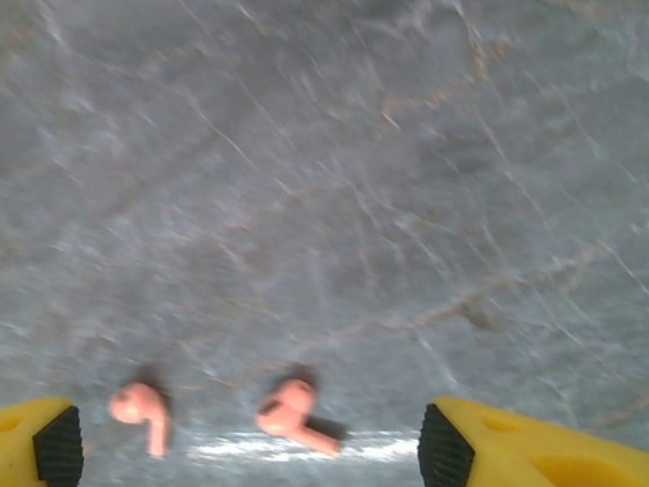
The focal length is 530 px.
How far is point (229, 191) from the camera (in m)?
0.199
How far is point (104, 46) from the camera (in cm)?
21.2
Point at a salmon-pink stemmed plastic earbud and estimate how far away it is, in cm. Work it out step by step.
Pixel: (138, 402)
Edges: (121, 390), (167, 436)
Apparent size = √((167 - 121)² + (436 - 390)²) = 65 px
True size ≈ 2.7 cm
Depth = focal length × true size / apparent size = 530 × 2.7 / 65 = 22.0 cm
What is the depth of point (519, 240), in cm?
16.5
